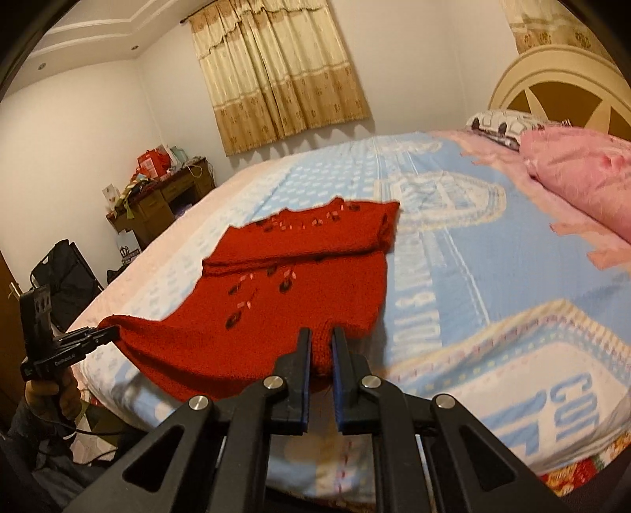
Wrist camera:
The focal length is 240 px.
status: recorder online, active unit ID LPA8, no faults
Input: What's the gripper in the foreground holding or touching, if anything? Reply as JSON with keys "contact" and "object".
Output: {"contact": true, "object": "red knitted garment"}
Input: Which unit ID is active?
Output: Unit ID LPA8
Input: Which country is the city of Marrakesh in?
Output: Marrakesh is in Morocco.
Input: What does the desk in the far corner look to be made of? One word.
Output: Wood
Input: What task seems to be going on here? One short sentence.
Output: Someone seems to be folding a garment on a bed using hand-held grippers.
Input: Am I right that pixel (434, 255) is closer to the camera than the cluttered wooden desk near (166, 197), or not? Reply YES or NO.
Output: YES.
